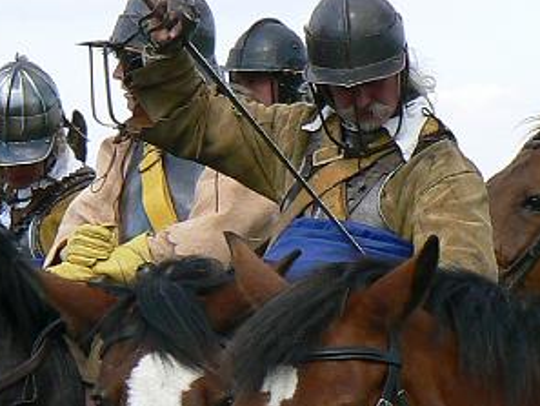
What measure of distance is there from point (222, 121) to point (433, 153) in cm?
161

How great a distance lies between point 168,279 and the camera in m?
13.2

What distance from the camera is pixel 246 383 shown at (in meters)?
9.91

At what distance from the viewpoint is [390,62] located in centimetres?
1442

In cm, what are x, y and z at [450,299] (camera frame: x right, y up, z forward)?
(48, -26, 1055)

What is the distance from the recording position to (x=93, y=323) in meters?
13.4

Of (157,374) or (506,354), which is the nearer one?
(506,354)

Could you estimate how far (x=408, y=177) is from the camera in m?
14.3

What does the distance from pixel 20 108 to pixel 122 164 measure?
4.11 m

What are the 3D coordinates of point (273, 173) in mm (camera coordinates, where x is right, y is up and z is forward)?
(15, 116, 15834)

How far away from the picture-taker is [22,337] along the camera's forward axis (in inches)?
595

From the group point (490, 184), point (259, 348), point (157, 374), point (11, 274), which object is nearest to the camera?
point (259, 348)

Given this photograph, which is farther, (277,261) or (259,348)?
(277,261)

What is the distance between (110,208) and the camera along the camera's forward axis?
17710mm

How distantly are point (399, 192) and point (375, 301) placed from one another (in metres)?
4.22

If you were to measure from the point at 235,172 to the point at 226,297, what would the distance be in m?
2.66

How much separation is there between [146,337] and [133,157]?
5243 mm

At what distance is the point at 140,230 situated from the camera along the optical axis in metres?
17.5

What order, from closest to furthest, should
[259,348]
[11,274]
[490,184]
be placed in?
[259,348], [11,274], [490,184]

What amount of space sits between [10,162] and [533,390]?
11293 mm

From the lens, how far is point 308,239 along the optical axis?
46.4 ft

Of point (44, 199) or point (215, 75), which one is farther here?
point (44, 199)

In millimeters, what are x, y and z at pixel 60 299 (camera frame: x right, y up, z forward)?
(-711, -328, 13518)
